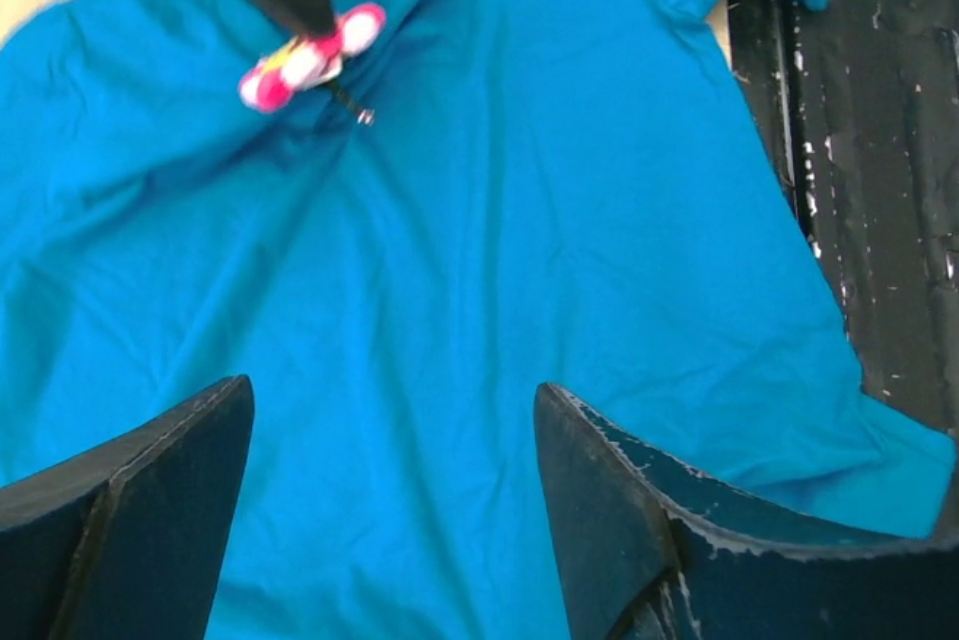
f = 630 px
(1) The gripper tips — how far from the garment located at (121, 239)?
1: 24 cm 2: 16 cm 3: 11 cm
Solution: 1
